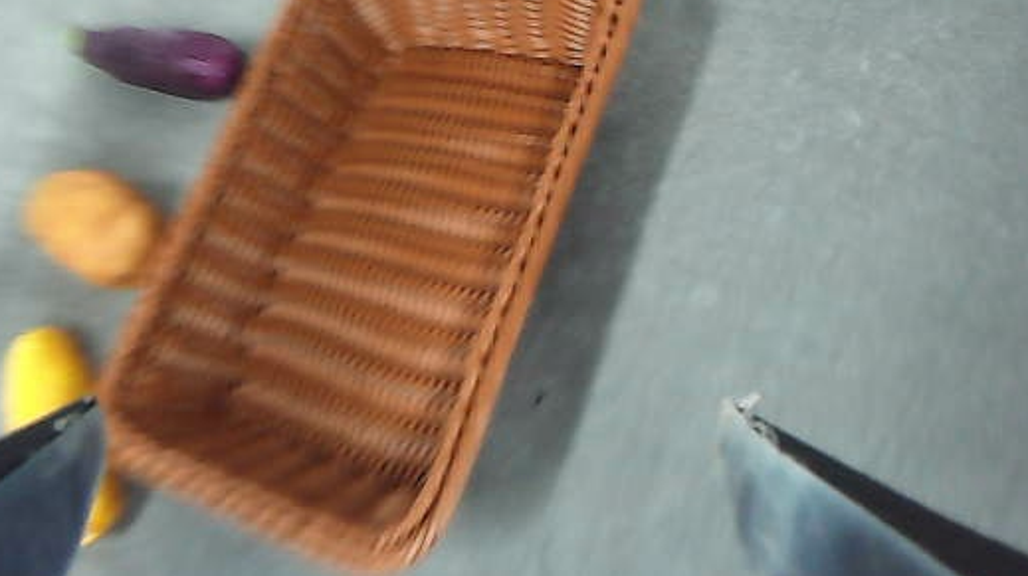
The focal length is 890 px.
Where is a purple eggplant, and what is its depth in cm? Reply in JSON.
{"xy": [185, 64], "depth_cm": 53.1}
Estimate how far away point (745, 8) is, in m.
0.437
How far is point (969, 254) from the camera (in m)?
0.355
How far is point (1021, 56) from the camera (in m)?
0.378
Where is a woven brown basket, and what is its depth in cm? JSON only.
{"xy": [304, 377], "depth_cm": 44.8}
